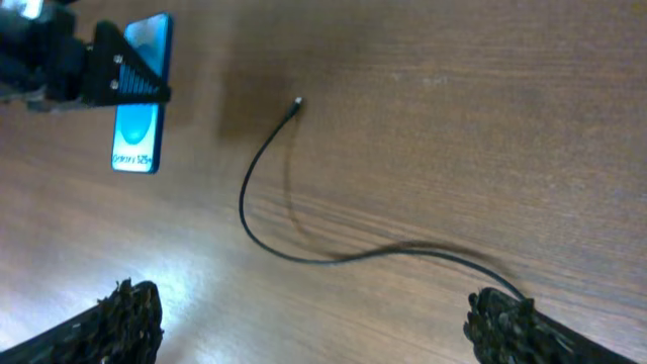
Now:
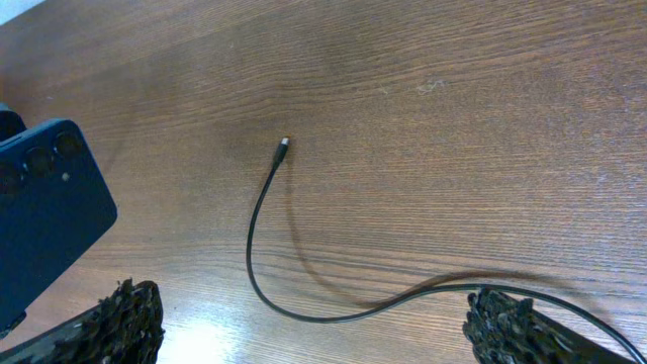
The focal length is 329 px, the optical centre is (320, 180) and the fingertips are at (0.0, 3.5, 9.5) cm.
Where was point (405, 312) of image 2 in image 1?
[367, 267]
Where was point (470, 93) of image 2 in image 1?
[467, 95]
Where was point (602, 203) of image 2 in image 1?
[547, 205]
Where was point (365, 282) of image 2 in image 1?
[339, 236]
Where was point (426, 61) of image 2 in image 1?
[437, 59]
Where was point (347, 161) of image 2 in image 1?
[349, 130]
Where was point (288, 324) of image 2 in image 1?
[262, 261]
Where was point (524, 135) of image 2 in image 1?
[501, 139]
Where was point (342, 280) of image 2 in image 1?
[319, 231]
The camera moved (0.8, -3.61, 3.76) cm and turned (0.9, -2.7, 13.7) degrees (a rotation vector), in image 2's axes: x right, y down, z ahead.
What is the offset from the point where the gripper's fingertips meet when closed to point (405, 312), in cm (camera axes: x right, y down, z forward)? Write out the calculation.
Match in image 1: (367, 267)
Lens distortion: small
Without the rotation = (367, 267) rotated by (-0.9, 2.7, -13.7) degrees = (403, 258)
Shift in y = 258 - 312 = -54 px
Pixels from centre = 258 - 180 = 78 px
Depth = (focal length × move down - pixels from centre × move ahead) / shift = (329 × (-3.61) - 78 × 3.76) / (-54) = (-1187.69 - 293.28) / (-54) = -1480.97 / (-54) = 27.4 cm
Right of the camera = (x - centre x) × depth / focal length = (405 - 320) × 27.4 / 329 = 7.1 cm
Down from the camera = (y - centre y) × depth / focal length = (312 - 180) × 27.4 / 329 = 11.0 cm
From the fingertips = (right, down, depth) - fingertips = (7.1, 11.0, 27.4) - (0.0, 3.5, 9.5) = (7.1, 7.5, 17.9) cm
Between the fingers? no
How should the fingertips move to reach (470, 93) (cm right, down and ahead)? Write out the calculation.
Match in image 1: (467, 95)
Lens distortion: small
Without the rotation = (467, 95) rotated by (-0.9, 2.7, -13.7) degrees = (461, 64)
Shift in y = 64 - 93 = -29 px
Pixels from centre = 64 - 180 = -116 px
Depth = (focal length × move down - pixels from centre × move ahead) / shift = (329 × (-3.61) - (-116) × 3.76) / (-29) = (-1187.69 - (-436.16)) / (-29) = -751.53 / (-29) = 25.9 cm
Right of the camera = (x - centre x) × depth / focal length = (470 - 320) × 25.9 / 329 = 11.8 cm
Down from the camera = (y - centre y) × depth / focal length = (93 - 180) × 25.9 / 329 = -6.8 cm
From the fingertips = (right, down, depth) - fingertips = (11.8, -6.8, 25.9) - (0.0, 3.5, 9.5) = (11.8, -10.3, 16.4) cm
Between the fingers? no
